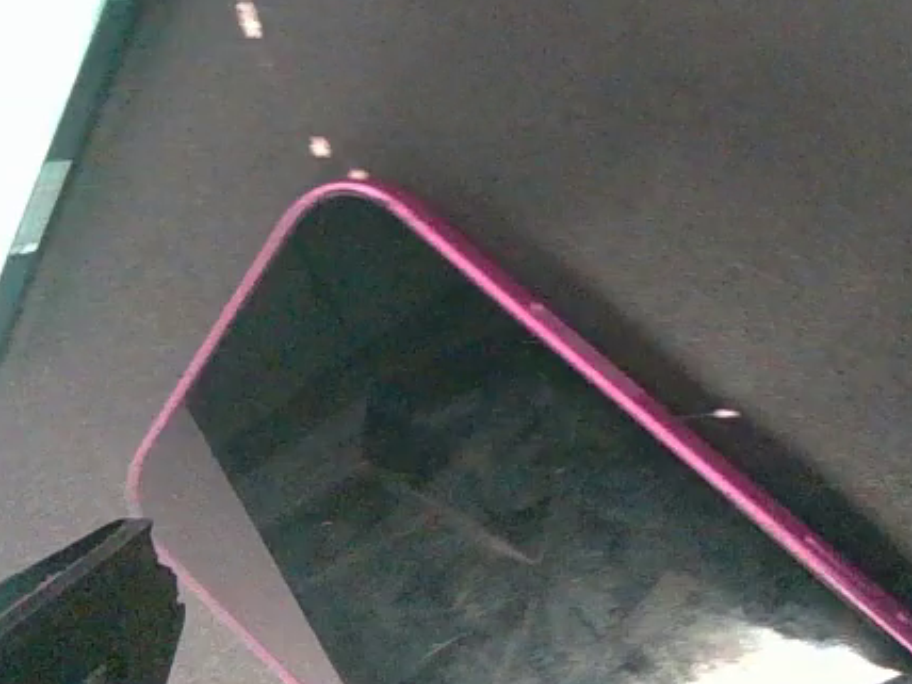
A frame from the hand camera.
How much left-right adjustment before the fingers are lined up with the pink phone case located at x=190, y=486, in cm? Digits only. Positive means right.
-5.8

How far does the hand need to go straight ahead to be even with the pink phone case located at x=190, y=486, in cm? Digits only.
2.9

